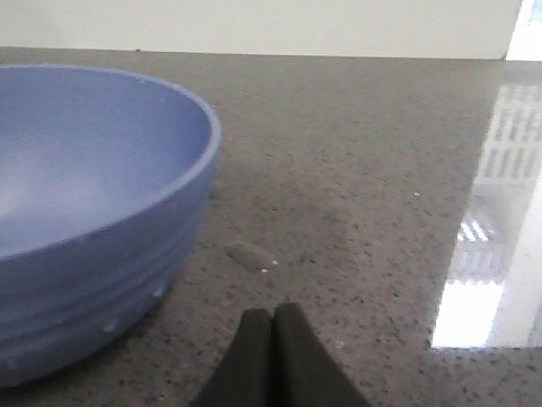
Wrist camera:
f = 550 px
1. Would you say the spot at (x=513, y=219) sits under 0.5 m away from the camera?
yes
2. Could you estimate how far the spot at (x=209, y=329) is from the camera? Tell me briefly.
Depth: 0.206 m.
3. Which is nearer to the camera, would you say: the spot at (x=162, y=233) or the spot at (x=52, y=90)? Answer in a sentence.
The spot at (x=162, y=233) is the nearer one.
